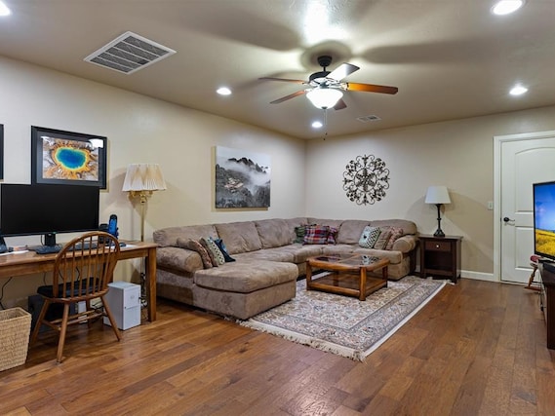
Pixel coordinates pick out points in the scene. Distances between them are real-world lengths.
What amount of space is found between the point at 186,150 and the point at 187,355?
9.24 ft

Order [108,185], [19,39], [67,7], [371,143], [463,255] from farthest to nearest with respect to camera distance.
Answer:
[371,143] → [463,255] → [108,185] → [19,39] → [67,7]

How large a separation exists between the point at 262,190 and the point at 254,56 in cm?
295

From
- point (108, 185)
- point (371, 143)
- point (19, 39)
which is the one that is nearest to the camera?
point (19, 39)

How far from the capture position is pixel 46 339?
280 centimetres

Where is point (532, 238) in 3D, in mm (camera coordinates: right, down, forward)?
(3491, 414, 4356)

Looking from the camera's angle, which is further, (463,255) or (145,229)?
(463,255)

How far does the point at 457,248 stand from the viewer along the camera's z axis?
4.73 meters

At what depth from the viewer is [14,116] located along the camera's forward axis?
303cm

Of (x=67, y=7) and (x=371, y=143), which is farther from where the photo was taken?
(x=371, y=143)

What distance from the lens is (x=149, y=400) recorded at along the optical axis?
1916 millimetres

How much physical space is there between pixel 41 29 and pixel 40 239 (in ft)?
6.02

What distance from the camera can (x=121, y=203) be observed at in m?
3.81

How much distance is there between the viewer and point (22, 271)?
7.98 ft

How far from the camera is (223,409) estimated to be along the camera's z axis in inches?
72.1

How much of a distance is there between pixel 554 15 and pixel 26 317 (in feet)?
13.9

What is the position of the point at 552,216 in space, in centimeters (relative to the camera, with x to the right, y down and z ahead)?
(248, 8, 286)

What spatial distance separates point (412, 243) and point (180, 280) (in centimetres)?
336

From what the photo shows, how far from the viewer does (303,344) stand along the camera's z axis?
8.64 feet

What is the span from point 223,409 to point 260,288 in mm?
1449

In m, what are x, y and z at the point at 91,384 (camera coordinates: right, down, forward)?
(-1.17, 1.11, 2.10)

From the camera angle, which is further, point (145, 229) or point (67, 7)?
point (145, 229)

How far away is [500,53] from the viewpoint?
2729 millimetres
